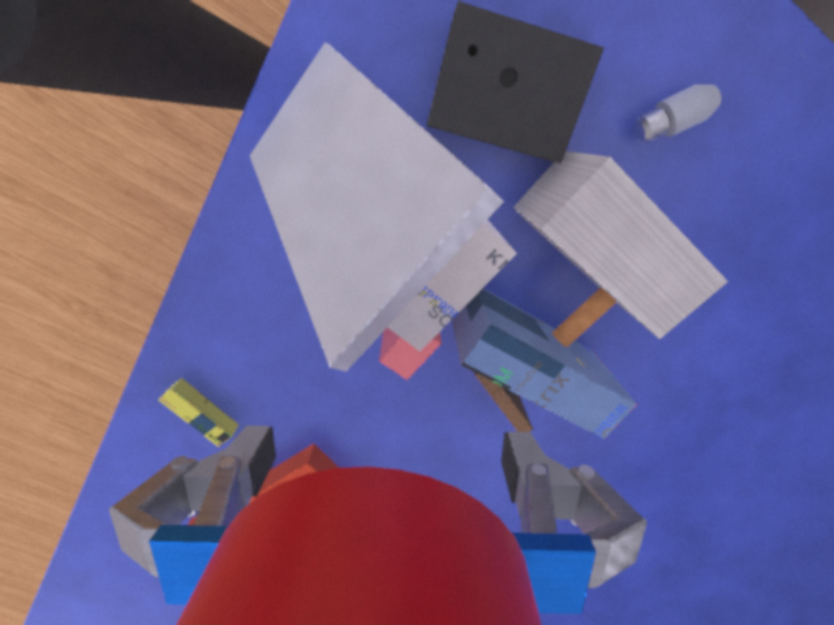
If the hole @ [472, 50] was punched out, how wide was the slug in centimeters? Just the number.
0.5
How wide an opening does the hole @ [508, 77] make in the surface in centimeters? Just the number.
0.9
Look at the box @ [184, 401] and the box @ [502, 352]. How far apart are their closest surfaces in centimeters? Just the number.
18.3
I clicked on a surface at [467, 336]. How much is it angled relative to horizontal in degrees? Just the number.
90
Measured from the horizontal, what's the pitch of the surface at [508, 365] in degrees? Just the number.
0
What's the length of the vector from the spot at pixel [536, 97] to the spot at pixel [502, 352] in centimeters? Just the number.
13.2
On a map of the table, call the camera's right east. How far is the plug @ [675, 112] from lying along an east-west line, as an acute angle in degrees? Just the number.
26
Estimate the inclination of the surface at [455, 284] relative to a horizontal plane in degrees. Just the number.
0
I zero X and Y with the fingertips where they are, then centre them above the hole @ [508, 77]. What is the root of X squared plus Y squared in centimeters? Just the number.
14.4
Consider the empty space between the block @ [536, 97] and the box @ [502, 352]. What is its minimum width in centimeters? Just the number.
8.3
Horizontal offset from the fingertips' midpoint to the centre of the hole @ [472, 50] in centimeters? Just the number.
14.9
